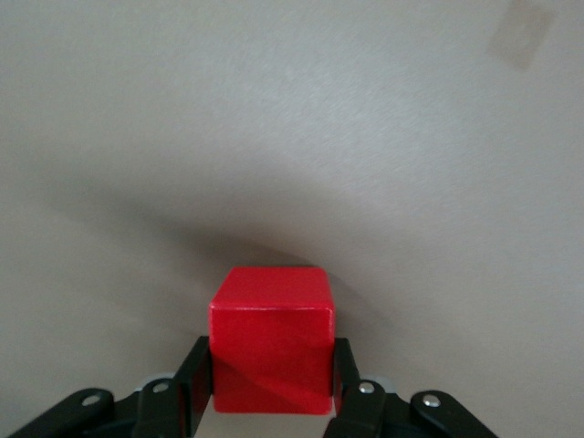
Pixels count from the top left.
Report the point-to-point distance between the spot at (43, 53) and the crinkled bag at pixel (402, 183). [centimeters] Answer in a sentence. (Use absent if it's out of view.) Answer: absent
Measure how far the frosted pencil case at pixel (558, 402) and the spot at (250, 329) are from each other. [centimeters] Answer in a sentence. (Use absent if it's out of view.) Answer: absent
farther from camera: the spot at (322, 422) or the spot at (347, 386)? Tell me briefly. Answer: Looks like the spot at (322, 422).
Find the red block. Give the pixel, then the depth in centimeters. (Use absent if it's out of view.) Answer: (271, 339), 14.3 centimetres
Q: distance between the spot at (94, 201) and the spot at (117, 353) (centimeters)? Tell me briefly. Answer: About 8.5 centimetres apart.
